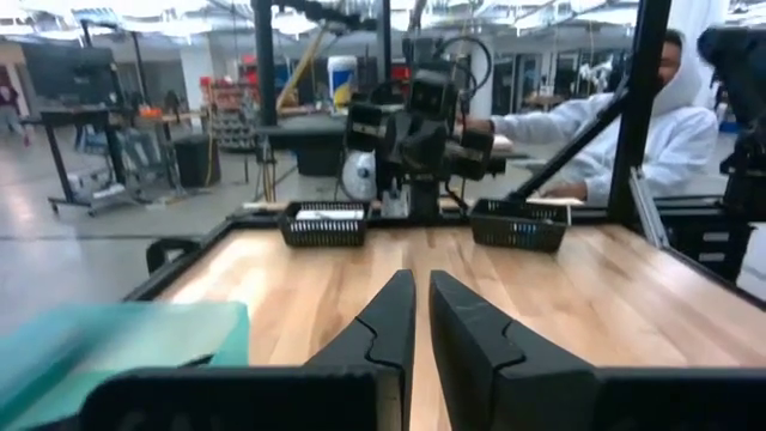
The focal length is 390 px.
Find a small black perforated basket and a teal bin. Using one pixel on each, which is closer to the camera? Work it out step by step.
Small black perforated basket: pixel (520, 225), depth ≈ 58.9 cm
Teal bin: pixel (84, 343), depth ≈ 35.1 cm
Compare the depths: 35.1 < 58.9
Answer: teal bin
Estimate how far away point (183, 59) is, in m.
4.323
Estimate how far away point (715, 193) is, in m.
0.785
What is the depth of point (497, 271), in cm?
54.0
